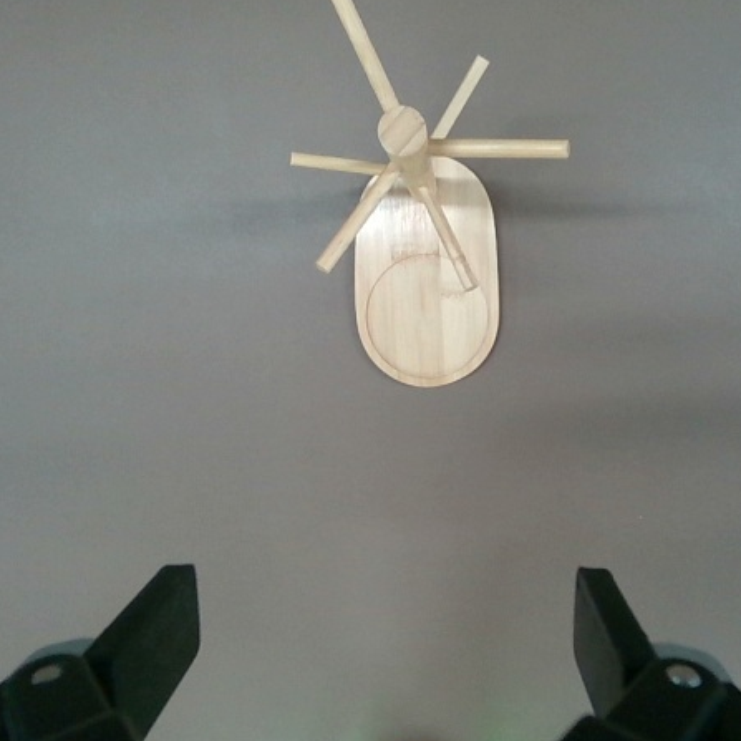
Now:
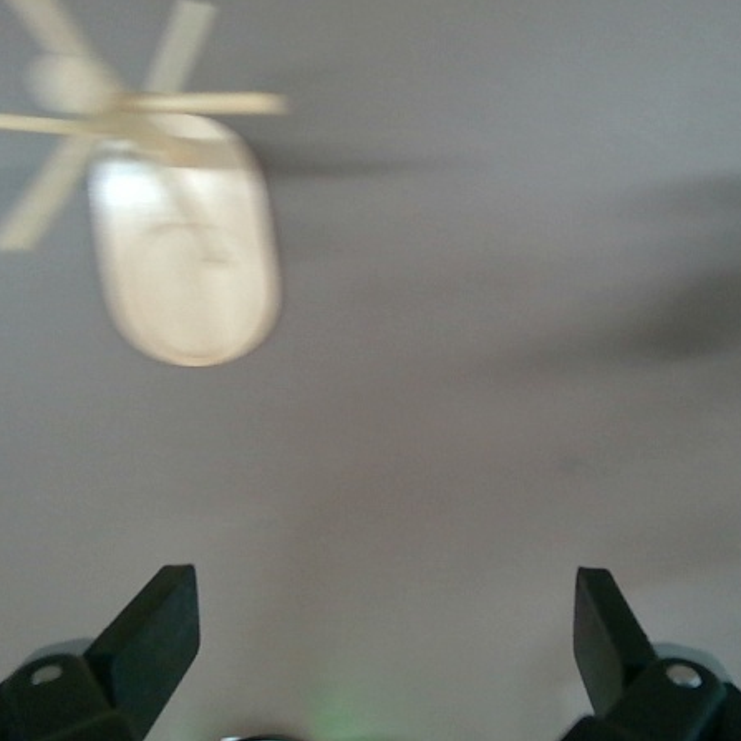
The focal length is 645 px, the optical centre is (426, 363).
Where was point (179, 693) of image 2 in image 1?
[363, 692]
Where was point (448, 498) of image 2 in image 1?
[645, 546]
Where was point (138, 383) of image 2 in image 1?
[366, 396]
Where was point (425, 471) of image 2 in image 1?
[624, 515]
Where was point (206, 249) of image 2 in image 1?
[442, 279]
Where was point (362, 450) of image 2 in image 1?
[563, 485]
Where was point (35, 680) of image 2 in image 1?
on the gripper
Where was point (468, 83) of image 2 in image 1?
[710, 132]
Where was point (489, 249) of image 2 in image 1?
[716, 298]
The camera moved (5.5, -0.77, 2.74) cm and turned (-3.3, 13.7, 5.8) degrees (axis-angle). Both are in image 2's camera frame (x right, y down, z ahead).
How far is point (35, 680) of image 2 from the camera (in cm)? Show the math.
In image 1: it moves with the camera, so can't triangulate
Depth ≈ 10.2 cm
